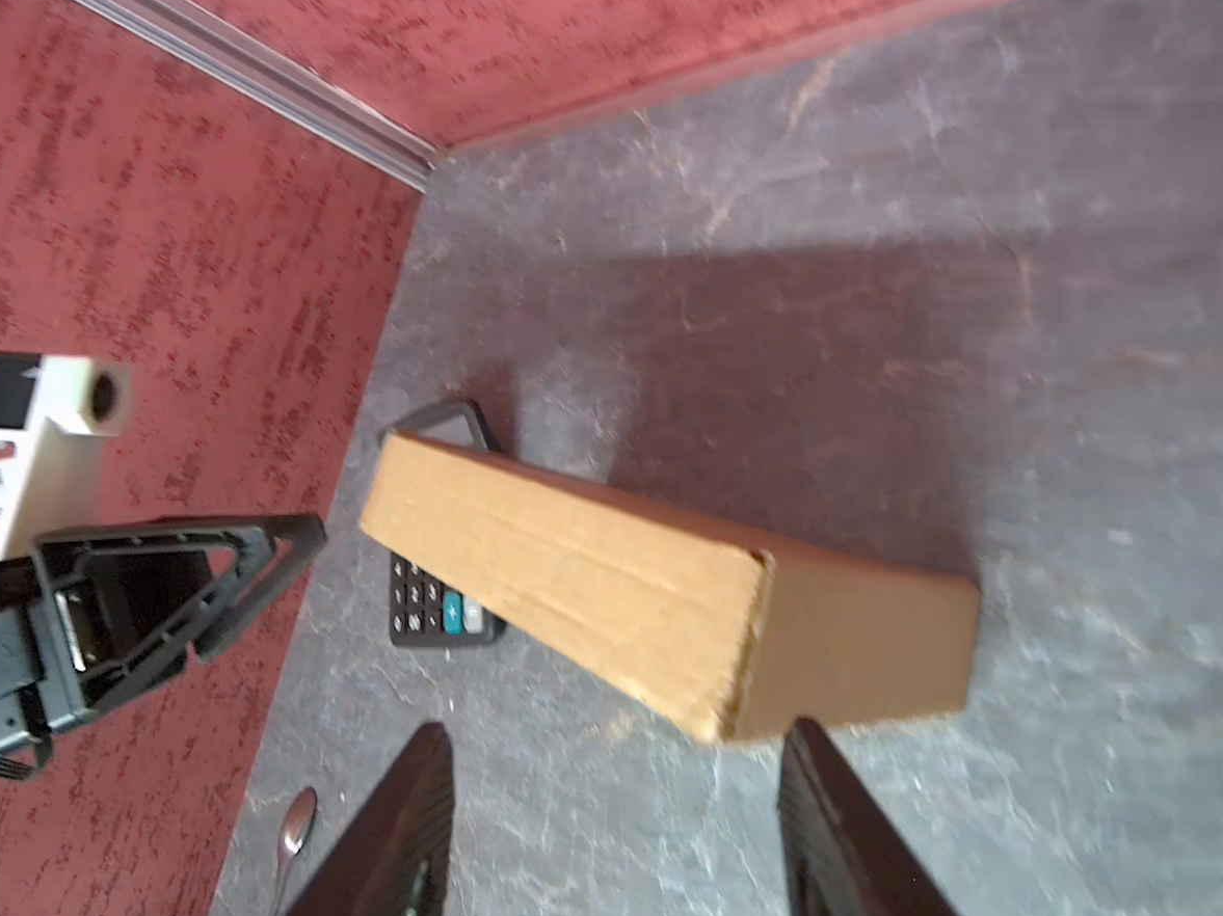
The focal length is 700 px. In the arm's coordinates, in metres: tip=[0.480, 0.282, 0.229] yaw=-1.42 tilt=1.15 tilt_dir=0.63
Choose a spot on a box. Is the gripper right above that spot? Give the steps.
Box: pixel (752, 629)
Where the gripper would land: (1058, 753)
Offset right in the picture ≈ -0.019 m
Offset up in the picture ≈ 0.025 m
Picture right, in the arm's axes = (cos(yaw), sin(yaw)) = (cos(-1.42), sin(-1.42)) = (0.150, -0.989)
Picture up, in the arm's axes = (-sin(yaw), cos(yaw)) = (0.989, 0.150)
Move = offset right × picture right + offset up × picture up = -0.019 × (0.150, -0.989) + 0.025 × (0.989, 0.150) = (0.022, 0.023) m
Goal = tip + move = (0.480, 0.282) + (0.022, 0.023) = (0.502, 0.305) m
Distance to move = √(0.022² + 0.023²) = 0.032 m
Lined up (within 0.02 m)? 0.032 ≥ 0.02, so no
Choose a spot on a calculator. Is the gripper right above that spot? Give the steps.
Calculator: pixel (433, 617)
Where the gripper would land: (1058, 753)
Offset right in the picture ≈ -0.340 m
Offset up in the picture ≈ 0.075 m
Picture right, in the arm's axes = (cos(yaw), sin(yaw)) = (cos(-1.42), sin(-1.42)) = (0.150, -0.989)
Picture up, in the arm's axes = (-sin(yaw), cos(yaw)) = (0.989, 0.150)
Move = offset right × picture right + offset up × picture up = -0.340 × (0.150, -0.989) + 0.075 × (0.989, 0.150) = (0.023, 0.348) m
Goal = tip + move = (0.480, 0.282) + (0.023, 0.348) = (0.503, 0.630) m
Distance to move = √(0.023² + 0.348²) = 0.349 m
Lined up (within 0.02 m)? 0.349 ≥ 0.02, so no
